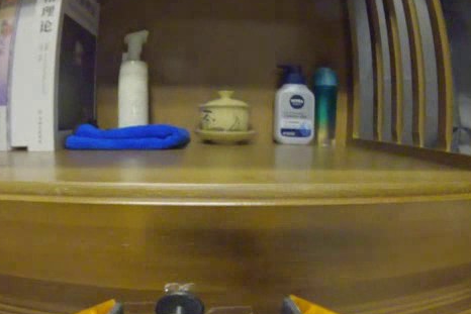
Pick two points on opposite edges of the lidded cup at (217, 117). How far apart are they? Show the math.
True size ~ 6.9 cm
Opposite edges: (199, 117), (250, 117)
Apparent size = 250 - 199 = 51 px
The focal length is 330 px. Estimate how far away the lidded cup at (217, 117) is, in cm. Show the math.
Distance = focal length * true size / apparent size = 330 * 6.9 / 51 = 44.6 cm
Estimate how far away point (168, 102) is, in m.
0.51
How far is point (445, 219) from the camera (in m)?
0.16
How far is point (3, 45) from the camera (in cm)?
32.3
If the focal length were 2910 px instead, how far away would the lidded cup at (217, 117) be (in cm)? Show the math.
Distance = focal length * true size / apparent size = 2910 * 6.9 / 51 = 393.7 cm
